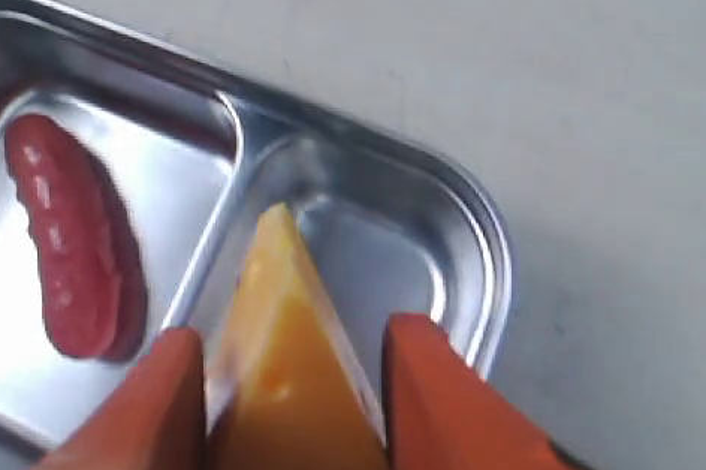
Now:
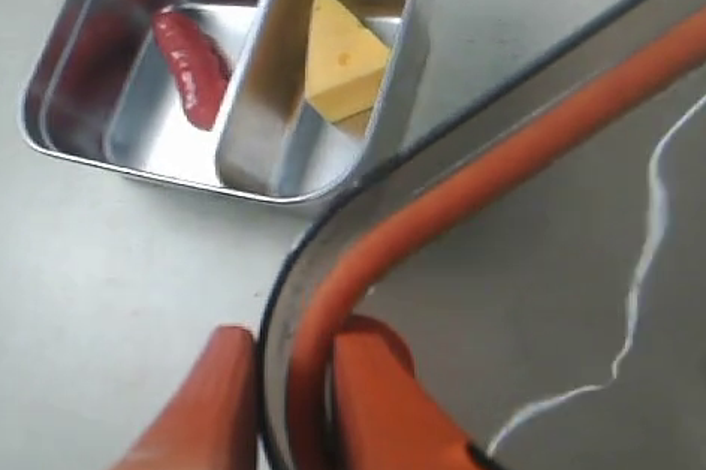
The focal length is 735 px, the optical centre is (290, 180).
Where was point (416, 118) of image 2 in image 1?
hidden
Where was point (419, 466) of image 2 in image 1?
on the gripper
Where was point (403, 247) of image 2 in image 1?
out of view
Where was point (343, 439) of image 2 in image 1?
on the gripper
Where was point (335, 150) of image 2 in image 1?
hidden
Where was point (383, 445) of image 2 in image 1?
on the gripper
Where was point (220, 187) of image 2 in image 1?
out of view
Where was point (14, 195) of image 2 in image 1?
out of view
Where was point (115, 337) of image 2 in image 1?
out of view
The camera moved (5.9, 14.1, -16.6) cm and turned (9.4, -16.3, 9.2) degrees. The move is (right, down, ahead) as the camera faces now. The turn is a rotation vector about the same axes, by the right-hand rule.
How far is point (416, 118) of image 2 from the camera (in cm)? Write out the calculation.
Same point in image 1: hidden, so can't triangulate
Depth by eye ≈ 38.1 cm
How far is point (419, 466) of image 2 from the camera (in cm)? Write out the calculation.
Same point in image 1: it moves with the camera, so can't triangulate
Depth by eye ≈ 7.6 cm
